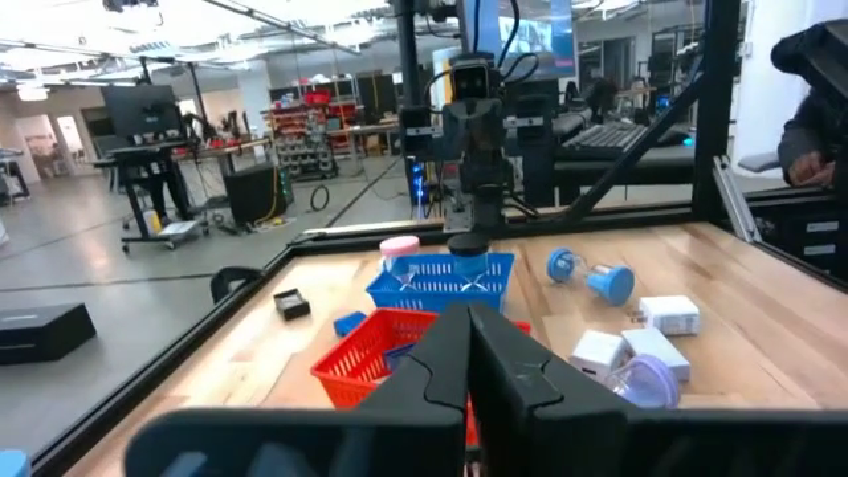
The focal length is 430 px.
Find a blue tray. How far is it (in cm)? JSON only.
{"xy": [437, 284], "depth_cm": 48.4}
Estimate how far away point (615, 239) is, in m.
0.685
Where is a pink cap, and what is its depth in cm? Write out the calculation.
Pixel: (399, 245)
Edge pixels: (381, 249), (419, 243)
Size in the image = √((419 − 381)² + (249 − 243)²) = 38 px
Real size ≈ 4.2 cm
Distance from the camera = focal length × real size / size in the image = 430 × 4.2 / 38 = 47.5 cm
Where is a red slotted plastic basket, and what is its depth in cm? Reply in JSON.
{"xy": [346, 384], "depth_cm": 32.3}
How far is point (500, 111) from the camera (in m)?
0.518
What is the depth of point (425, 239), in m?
0.769
